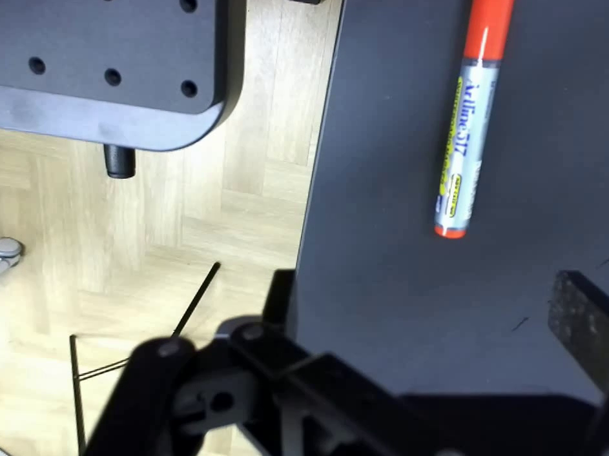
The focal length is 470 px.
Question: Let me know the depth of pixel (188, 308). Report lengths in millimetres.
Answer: 1153 millimetres

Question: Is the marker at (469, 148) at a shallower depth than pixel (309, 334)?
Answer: yes

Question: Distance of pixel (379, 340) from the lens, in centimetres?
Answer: 31.5 centimetres

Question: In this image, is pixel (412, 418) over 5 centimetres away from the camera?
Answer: yes

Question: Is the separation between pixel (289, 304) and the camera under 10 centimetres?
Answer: no

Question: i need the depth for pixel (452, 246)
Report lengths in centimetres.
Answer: 27.7 centimetres

